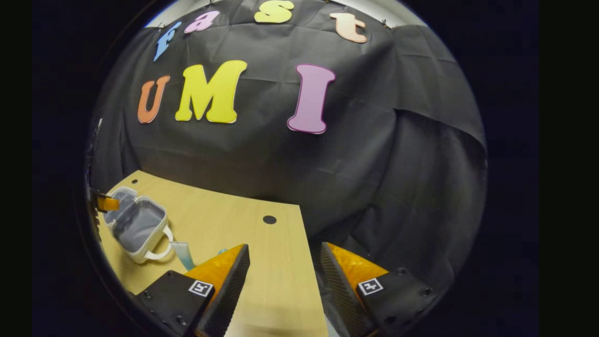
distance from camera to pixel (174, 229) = 44.1 cm
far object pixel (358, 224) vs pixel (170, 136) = pixel (358, 224)
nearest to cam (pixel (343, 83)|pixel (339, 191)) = pixel (343, 83)
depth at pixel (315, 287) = 37.2 cm
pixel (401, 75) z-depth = 65.2 cm
